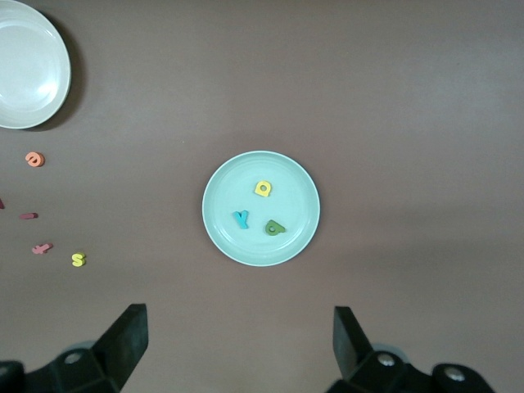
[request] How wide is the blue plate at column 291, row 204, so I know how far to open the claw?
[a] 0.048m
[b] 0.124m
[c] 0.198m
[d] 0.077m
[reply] [c]
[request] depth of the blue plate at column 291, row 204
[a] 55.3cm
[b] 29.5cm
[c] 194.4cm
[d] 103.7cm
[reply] [a]
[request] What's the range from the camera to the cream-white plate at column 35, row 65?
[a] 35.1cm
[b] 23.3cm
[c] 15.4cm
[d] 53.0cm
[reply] [d]
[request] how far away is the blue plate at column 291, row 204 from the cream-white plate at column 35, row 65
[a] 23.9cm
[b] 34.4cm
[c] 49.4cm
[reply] [c]
